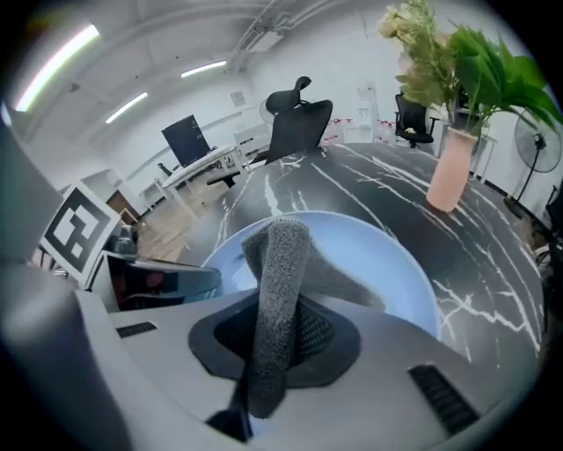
How much distance lies between the grey cloth at [280, 299] and pixel [159, 247], point to point in m? A rough figure will do.
about 2.68 m
How much distance lies between pixel [236, 159] and pixel [368, 172], point to point in m? A rough figure will do.
about 1.33 m
How much distance lies between pixel [293, 158] and pixel [233, 284], point to point in m? A rough figure will do.
about 0.43 m
How much distance lies between pixel [324, 122] and pixel [380, 272], point to point in m? A rough figure will do.
about 0.61 m
nearer the camera? pixel [159, 247] or the grey cloth at [280, 299]
the grey cloth at [280, 299]
What's the distance from my viewpoint to pixel [293, 158] in m? A rough figure will do.
about 0.44 m
Depth estimate for pixel [236, 159], please. Measure in m. A rough figure will do.
about 1.27 m
